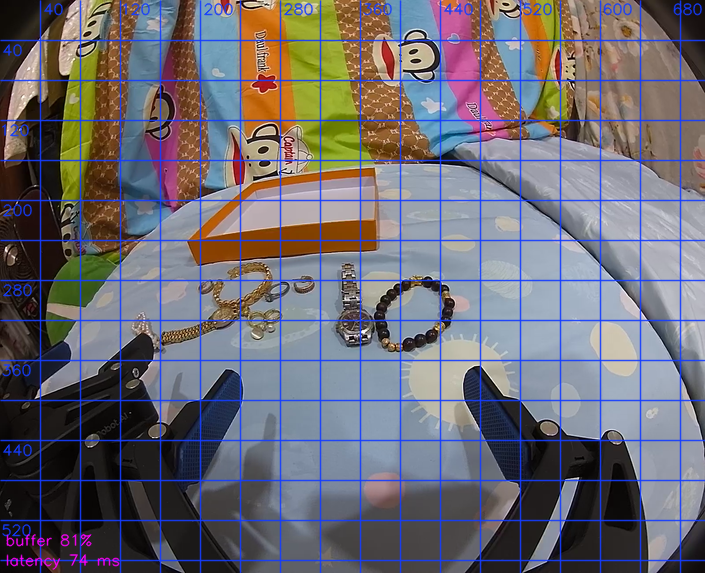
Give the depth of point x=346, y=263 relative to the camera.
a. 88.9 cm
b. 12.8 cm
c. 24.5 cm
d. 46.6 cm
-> c.
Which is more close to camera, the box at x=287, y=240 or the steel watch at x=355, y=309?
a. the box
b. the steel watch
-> b.
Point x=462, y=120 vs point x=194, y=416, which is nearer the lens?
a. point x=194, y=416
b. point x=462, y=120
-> a.
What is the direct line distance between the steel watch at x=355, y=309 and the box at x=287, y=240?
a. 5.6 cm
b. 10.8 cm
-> b.
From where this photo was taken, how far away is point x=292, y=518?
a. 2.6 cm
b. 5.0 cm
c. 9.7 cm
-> c.
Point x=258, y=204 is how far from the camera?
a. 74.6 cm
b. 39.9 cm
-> b.
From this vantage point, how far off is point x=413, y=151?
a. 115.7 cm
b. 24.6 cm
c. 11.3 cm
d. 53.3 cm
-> d.
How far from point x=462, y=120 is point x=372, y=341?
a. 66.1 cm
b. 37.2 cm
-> a.
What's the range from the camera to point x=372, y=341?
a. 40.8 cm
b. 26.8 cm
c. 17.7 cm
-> c.
